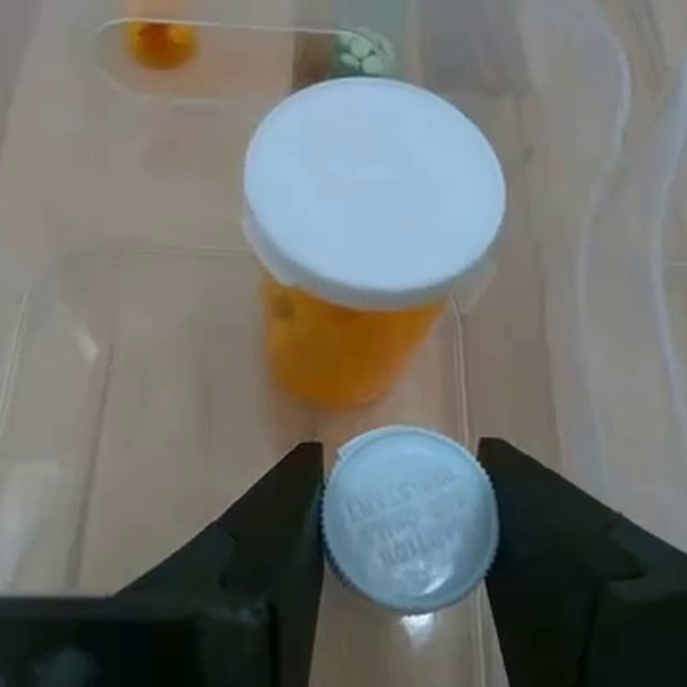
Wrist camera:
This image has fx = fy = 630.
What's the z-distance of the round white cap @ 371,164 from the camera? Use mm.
Looking through the camera, the round white cap @ 371,164 is about 107 millimeters away.
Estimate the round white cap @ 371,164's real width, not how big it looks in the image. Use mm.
Edge to edge, the round white cap @ 371,164 spans 44 millimeters.
